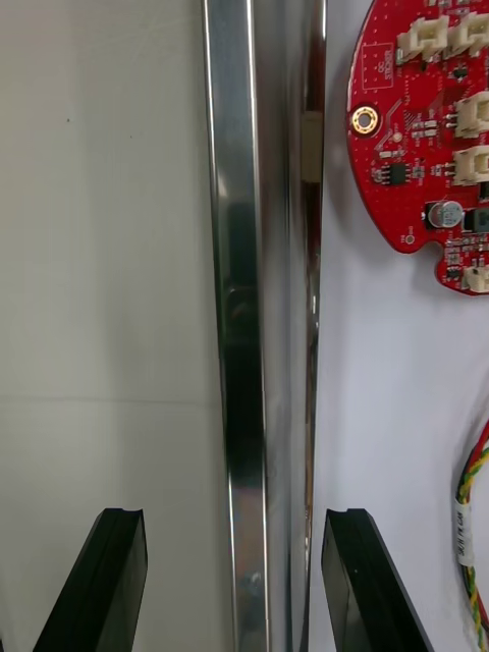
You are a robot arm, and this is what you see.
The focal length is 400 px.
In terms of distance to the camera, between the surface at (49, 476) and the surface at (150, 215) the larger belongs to the surface at (49, 476).
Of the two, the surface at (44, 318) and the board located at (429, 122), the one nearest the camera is the board located at (429, 122).
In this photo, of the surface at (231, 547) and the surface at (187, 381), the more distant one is the surface at (187, 381).
